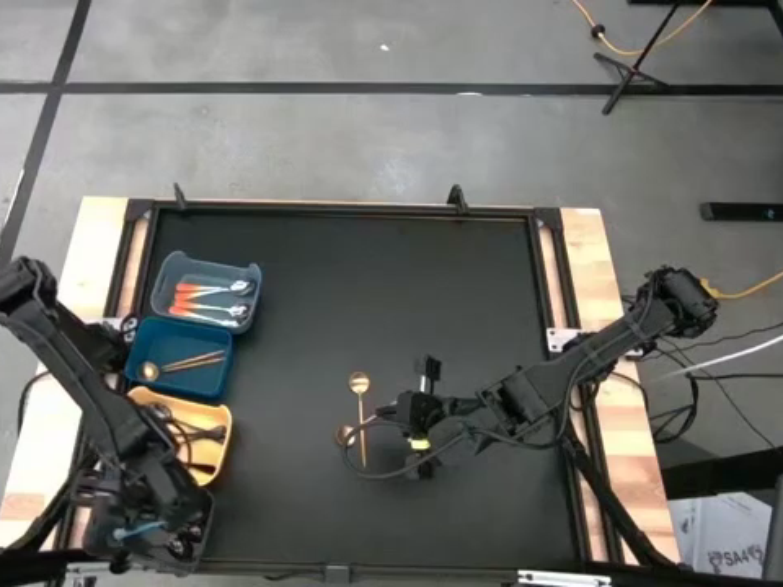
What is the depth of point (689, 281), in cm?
67.9
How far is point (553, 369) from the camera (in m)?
0.662
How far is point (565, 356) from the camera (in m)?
0.663
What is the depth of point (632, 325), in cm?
64.4
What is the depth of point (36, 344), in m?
0.635
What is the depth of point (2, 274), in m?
0.678
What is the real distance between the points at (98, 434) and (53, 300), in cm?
18.9
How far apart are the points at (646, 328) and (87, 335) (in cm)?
82.5
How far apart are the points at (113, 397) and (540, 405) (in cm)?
53.7
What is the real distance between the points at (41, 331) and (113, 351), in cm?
29.4
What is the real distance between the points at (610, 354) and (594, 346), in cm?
2.0
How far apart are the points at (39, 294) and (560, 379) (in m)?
0.670
